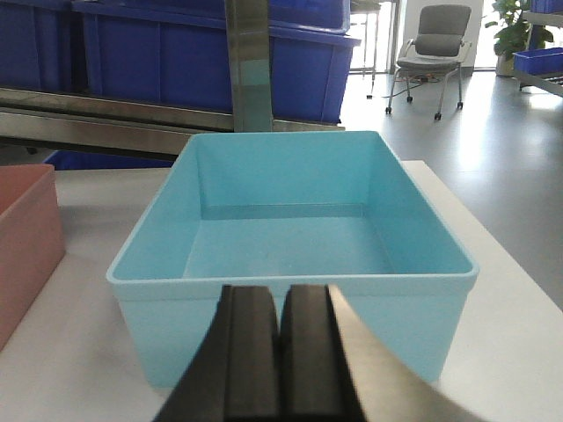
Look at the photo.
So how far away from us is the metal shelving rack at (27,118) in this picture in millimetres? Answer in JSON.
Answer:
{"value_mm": 718}
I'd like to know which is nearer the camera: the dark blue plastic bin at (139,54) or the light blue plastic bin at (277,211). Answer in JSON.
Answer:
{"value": "light blue plastic bin"}
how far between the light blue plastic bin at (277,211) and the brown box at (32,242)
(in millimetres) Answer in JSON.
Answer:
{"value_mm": 286}
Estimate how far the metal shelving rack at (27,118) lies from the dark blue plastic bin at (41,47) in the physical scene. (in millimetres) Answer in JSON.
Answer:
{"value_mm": 125}
